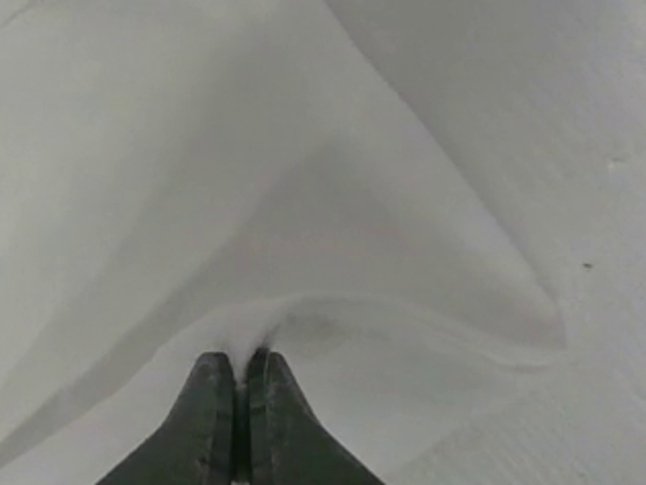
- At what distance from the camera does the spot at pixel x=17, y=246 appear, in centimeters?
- Approximately 25 centimeters
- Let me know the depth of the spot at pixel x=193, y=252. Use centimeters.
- Approximately 24 centimeters
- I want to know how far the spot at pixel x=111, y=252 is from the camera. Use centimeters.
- Approximately 25 centimeters
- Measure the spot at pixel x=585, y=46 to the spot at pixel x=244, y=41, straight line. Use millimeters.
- Approximately 79 millimeters
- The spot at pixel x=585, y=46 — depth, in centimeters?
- Approximately 20 centimeters
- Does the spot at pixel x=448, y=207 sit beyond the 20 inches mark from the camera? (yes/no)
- No
